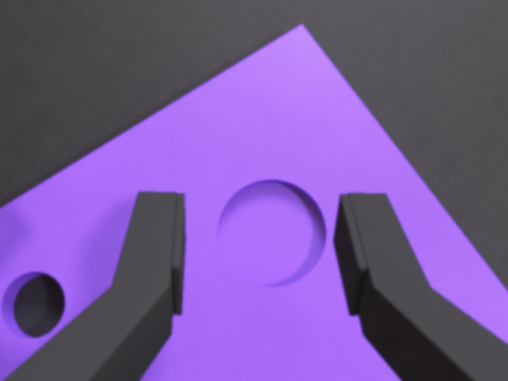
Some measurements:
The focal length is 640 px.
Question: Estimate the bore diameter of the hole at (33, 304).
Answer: 0.7 in

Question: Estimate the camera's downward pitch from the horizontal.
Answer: 77°

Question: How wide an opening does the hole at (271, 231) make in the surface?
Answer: 1.2 in

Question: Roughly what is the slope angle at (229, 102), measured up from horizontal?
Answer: 0°

